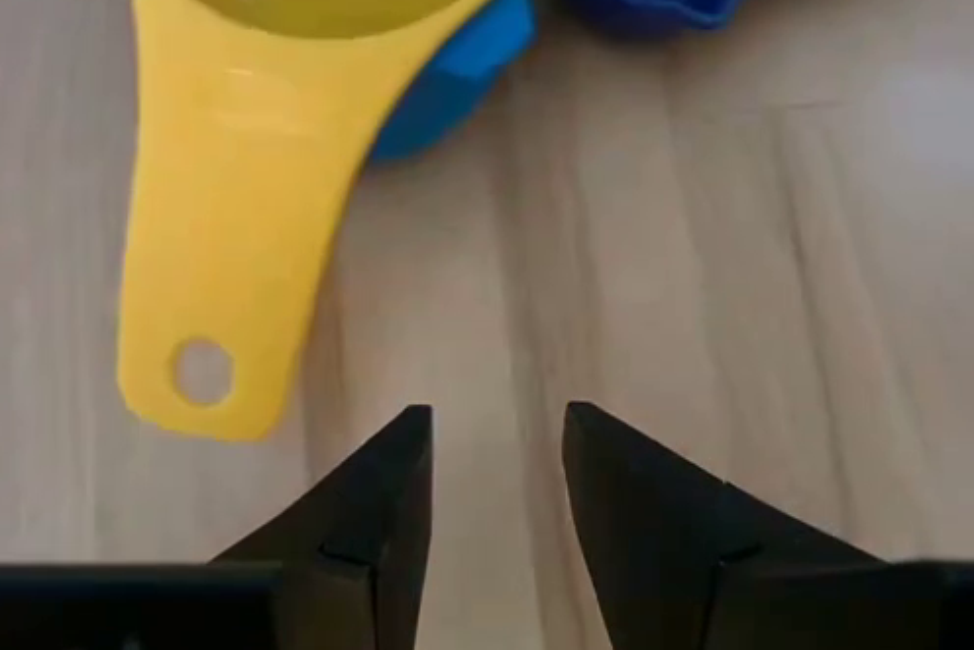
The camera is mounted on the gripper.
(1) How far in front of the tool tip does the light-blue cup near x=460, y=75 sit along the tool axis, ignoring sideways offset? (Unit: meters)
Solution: 0.020 m
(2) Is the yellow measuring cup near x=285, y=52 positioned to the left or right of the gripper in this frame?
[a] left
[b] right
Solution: a
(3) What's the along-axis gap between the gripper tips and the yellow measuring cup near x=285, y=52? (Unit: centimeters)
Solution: 1.2 cm
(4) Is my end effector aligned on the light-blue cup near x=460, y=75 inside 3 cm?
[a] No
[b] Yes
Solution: a
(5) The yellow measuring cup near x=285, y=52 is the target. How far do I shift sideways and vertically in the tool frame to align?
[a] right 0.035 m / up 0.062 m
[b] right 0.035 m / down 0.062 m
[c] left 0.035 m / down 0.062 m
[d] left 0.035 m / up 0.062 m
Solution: d
